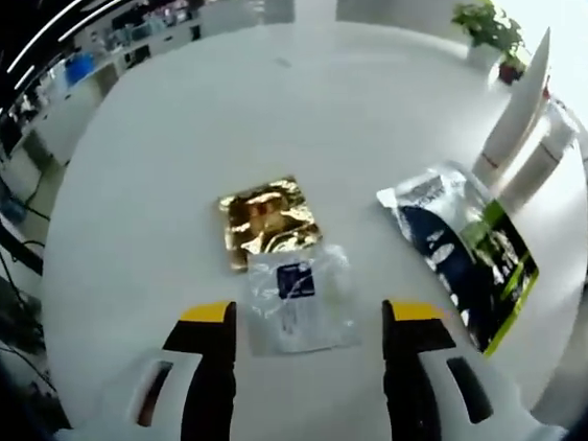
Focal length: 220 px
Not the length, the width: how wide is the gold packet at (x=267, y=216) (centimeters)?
6.3 cm.
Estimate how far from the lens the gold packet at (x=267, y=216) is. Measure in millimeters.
156 mm.
